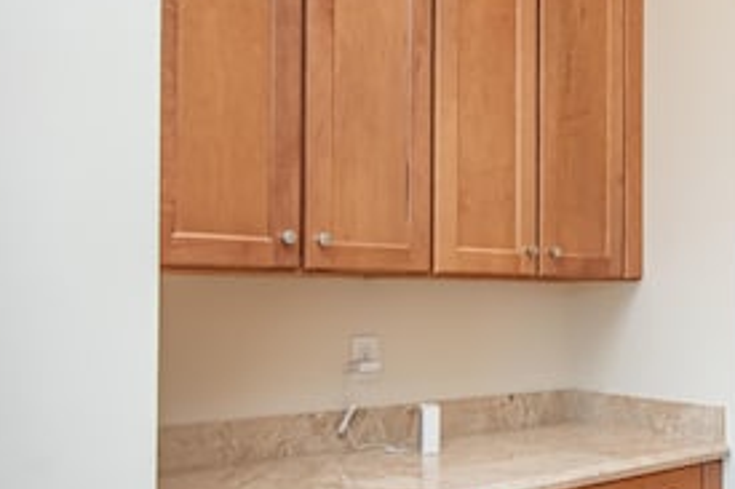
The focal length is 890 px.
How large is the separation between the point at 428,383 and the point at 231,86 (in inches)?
41.8

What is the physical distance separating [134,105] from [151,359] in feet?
1.34

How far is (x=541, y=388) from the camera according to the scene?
2718mm

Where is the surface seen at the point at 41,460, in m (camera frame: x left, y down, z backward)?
(0.47, 0.32, -1.43)

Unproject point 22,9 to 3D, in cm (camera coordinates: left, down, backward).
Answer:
(49, -34, -146)

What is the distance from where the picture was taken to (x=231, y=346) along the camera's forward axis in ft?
7.26

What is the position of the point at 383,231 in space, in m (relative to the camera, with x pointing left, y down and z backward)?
(-0.04, -0.03, -2.05)

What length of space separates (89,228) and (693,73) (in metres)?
1.63

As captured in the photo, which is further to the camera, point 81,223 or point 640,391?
point 640,391

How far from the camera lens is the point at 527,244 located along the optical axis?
2.26m

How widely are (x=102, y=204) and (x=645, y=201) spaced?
1.54 metres

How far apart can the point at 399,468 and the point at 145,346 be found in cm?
78

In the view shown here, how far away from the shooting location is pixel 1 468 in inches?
55.3

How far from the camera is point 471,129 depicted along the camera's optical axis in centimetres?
219

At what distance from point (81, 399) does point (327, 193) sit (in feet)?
2.30

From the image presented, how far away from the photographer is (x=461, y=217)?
2.17 meters

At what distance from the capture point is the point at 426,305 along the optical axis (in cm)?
253

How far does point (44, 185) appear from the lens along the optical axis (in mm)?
1465

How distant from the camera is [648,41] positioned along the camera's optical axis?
2487 mm

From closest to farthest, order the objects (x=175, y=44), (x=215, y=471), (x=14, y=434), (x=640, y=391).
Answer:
1. (x=14, y=434)
2. (x=175, y=44)
3. (x=215, y=471)
4. (x=640, y=391)

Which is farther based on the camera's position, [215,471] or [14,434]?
[215,471]

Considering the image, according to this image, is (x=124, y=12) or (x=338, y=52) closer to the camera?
(x=124, y=12)

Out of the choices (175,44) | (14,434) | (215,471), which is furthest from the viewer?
(215,471)
